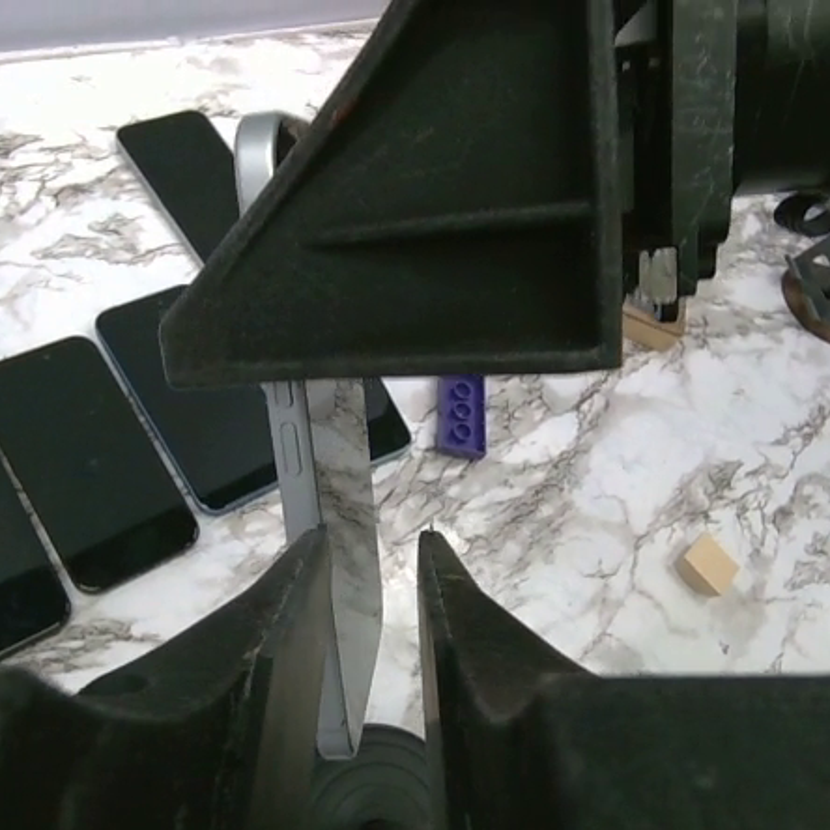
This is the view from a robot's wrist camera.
Q1. If the arm slides the dark phone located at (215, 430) to the right in the image, does that move it away from or toward the small wooden cube located at (705, 569)?
A1. Toward

Q2. If I tell a helper to swap the dark phone with the small wooden cube located at (705, 569), in which direction would they carry the small wooden cube located at (705, 569) across the image, right or left?
A2. Left

